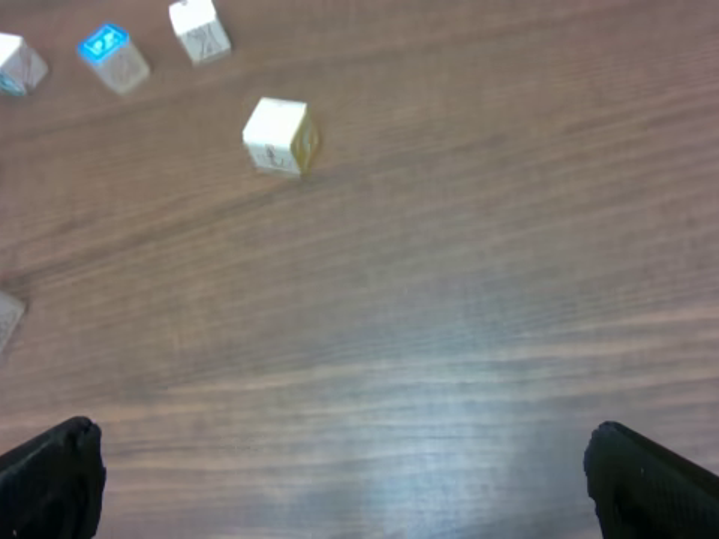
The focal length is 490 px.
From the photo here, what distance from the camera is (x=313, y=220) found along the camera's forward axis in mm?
271

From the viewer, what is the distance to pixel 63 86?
0.373 meters

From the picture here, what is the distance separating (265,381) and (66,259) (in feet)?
0.514

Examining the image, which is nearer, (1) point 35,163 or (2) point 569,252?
(2) point 569,252

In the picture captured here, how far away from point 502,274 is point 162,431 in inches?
7.08

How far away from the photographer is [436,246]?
25.0 cm

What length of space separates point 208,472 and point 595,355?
0.179m

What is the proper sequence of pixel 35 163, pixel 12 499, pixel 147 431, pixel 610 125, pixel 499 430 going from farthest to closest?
pixel 35 163 → pixel 610 125 → pixel 147 431 → pixel 499 430 → pixel 12 499

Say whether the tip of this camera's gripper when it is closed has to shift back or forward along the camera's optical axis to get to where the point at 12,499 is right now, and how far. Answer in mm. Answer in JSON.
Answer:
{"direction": "back", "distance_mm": 25}

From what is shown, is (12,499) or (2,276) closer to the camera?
(12,499)

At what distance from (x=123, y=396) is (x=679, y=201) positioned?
292 millimetres

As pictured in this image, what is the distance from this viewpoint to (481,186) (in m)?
0.261

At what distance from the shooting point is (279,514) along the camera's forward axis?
0.205 m

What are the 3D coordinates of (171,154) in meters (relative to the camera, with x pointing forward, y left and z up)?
(0.315, 0.123, 0.075)

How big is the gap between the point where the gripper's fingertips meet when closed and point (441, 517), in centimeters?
12.3

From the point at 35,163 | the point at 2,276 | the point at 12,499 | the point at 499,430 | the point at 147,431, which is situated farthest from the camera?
the point at 35,163

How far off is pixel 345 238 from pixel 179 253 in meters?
0.097

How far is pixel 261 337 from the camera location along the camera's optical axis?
0.244 m

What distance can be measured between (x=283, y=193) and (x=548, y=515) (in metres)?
0.206

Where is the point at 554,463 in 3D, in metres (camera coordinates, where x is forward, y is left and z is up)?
(0.195, -0.078, -0.078)

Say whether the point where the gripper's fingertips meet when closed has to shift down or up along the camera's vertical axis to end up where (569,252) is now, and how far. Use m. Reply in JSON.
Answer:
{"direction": "up", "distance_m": 0.043}

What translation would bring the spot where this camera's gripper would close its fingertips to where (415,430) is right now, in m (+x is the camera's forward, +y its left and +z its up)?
(0.116, -0.025, -0.035)

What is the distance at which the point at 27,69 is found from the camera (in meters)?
0.368

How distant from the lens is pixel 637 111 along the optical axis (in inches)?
10.42

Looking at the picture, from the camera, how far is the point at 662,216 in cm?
23.4

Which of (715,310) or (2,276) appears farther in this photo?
(2,276)

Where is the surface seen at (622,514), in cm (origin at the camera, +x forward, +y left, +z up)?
(8.4, -4.6, -4.3)
